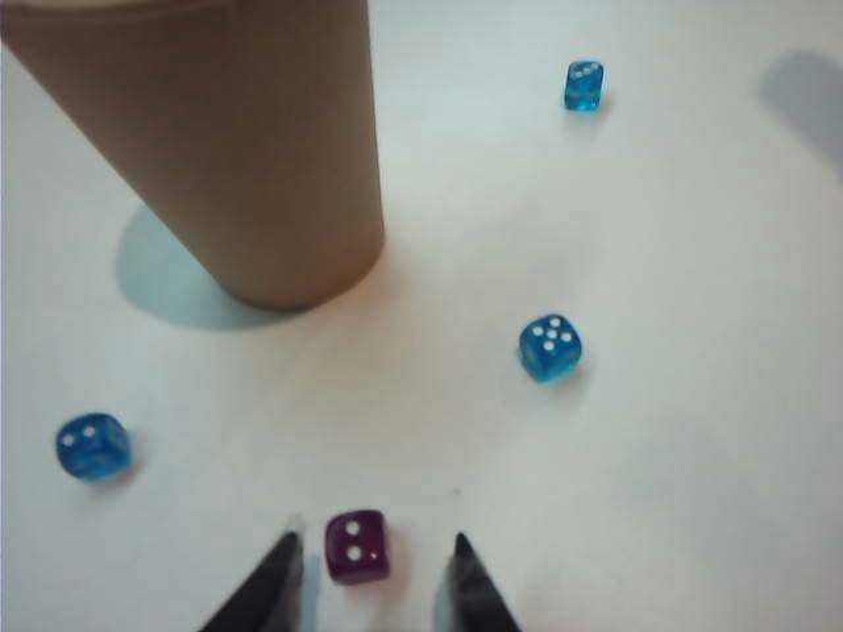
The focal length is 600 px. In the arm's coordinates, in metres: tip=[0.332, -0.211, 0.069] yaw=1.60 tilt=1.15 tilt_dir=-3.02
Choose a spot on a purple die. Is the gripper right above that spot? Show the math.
Purple die: pixel (356, 533)
Spot straight below the gripper: (417, 603)
Error right in the image ≈ -0.010 m
Error up in the image ≈ 0.010 m
Image right, in the arm's axes = (cos(yaw), sin(yaw)) = (cos(1.60), sin(1.60)) = (-0.029, 1.000)
Image up, in the arm's axes = (-sin(yaw), cos(yaw)) = (-1.000, -0.029)
Move = error right · image right + error up · image up = -0.010 · (-0.029, 1.000) + 0.010 · (-1.000, -0.029) = (-0.010, -0.010) m
Target = tip + move = (0.332, -0.211) + (-0.010, -0.010) = (0.322, -0.221) m
Distance to move = √((-0.010)² + (-0.010)²) = 0.014 m
Lined up (within 0.02 m)? 0.014 < 0.02, so yes
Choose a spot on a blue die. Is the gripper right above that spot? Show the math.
Blue die: pixel (548, 345)
Spot straight below the gripper: (417, 603)
Error right in the image ≈ 0.033 m
Error up in the image ≈ 0.053 m
Image right, in the arm's axes = (cos(yaw), sin(yaw)) = (cos(1.60), sin(1.60)) = (-0.029, 1.000)
Image up, in the arm's axes = (-sin(yaw), cos(yaw)) = (-1.000, -0.029)
Move = error right · image right + error up · image up = 0.033 · (-0.029, 1.000) + 0.053 · (-1.000, -0.029) = (-0.054, 0.031) m
Target = tip + move = (0.332, -0.211) + (-0.054, 0.031) = (0.278, -0.180) m
Distance to move = √((-0.054)² + 0.031²) = 0.062 m
Lined up (within 0.02 m)? 0.062 ≥ 0.02, so no
